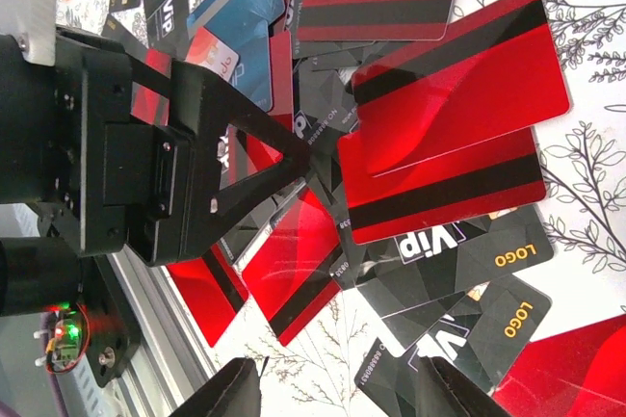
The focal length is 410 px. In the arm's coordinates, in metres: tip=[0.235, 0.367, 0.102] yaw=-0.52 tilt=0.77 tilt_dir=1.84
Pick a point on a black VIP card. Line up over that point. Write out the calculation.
Black VIP card: at (467, 338)
Going straight down, the gripper lands at: (472, 325)
Offset right in the image ≈ -0.002 m
Offset up in the image ≈ -0.005 m
Image right, in the arm's axes = (cos(yaw), sin(yaw)) = (cos(-0.52), sin(-0.52)) = (0.868, -0.497)
Image up, in the arm's axes = (-sin(yaw), cos(yaw)) = (0.497, 0.868)
Move = offset right × image right + offset up × image up = -0.002 × (0.868, -0.497) + (-0.005) × (0.497, 0.868) = (-0.004, -0.003) m
New position = tip + move = (0.235, 0.367) + (-0.004, -0.003) = (0.231, 0.364) m
Length of the move = √((-0.004)² + (-0.003)²) = 0.005 m
Lined up before the move (within 0.02 m)? 0.005 < 0.02, so yes
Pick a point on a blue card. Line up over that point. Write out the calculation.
Blue card: at (238, 16)
Going straight down, the gripper lands at: (472, 325)
Offset right in the image ≈ -0.134 m
Offset up in the image ≈ 0.177 m
Image right, in the arm's axes = (cos(yaw), sin(yaw)) = (cos(-0.52), sin(-0.52)) = (0.868, -0.497)
Image up, in the arm's axes = (-sin(yaw), cos(yaw)) = (0.497, 0.868)
Move = offset right × image right + offset up × image up = -0.134 × (0.868, -0.497) + 0.177 × (0.497, 0.868) = (-0.028, 0.220) m
New position = tip + move = (0.235, 0.367) + (-0.028, 0.220) = (0.207, 0.587) m
Length of the move = √((-0.028)² + 0.220²) = 0.222 m
Lined up before the move (within 0.02 m)? 0.222 ≥ 0.02, so no
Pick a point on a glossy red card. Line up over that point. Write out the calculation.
Glossy red card: at (456, 91)
Going straight down, the gripper lands at: (472, 325)
Offset right in the image ≈ -0.002 m
Offset up in the image ≈ 0.098 m
Image right, in the arm's axes = (cos(yaw), sin(yaw)) = (cos(-0.52), sin(-0.52)) = (0.868, -0.497)
Image up, in the arm's axes = (-sin(yaw), cos(yaw)) = (0.497, 0.868)
Move = offset right × image right + offset up × image up = -0.002 × (0.868, -0.497) + 0.098 × (0.497, 0.868) = (0.047, 0.086) m
New position = tip + move = (0.235, 0.367) + (0.047, 0.086) = (0.282, 0.453) m
Length of the move = √(0.047² + 0.086²) = 0.098 m
Lined up before the move (within 0.02 m)? 0.098 ≥ 0.02, so no
